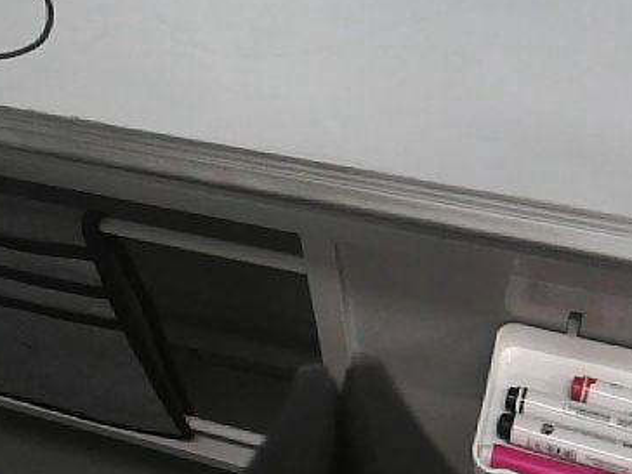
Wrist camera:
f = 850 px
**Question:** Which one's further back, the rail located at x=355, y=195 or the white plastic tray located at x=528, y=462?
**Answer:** As for the rail located at x=355, y=195 and the white plastic tray located at x=528, y=462, the farther away is the white plastic tray.

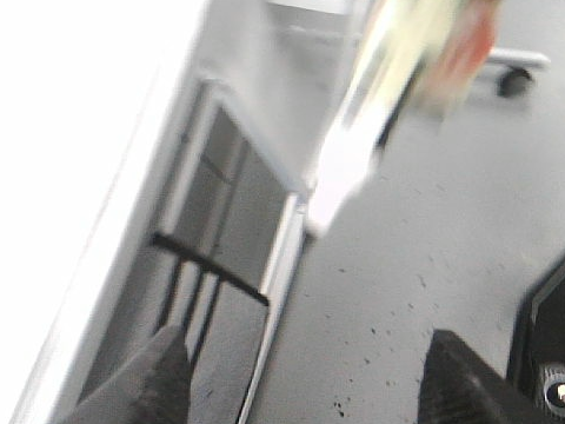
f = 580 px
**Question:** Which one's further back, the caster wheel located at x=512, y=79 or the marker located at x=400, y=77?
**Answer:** As for the caster wheel located at x=512, y=79 and the marker located at x=400, y=77, the farther away is the caster wheel.

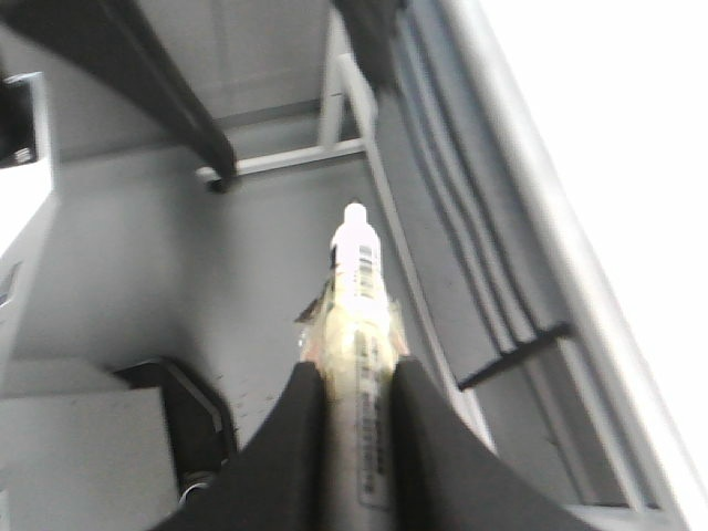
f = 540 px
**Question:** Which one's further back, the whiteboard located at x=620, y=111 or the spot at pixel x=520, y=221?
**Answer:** As for the whiteboard located at x=620, y=111 and the spot at pixel x=520, y=221, the farther away is the spot at pixel x=520, y=221.

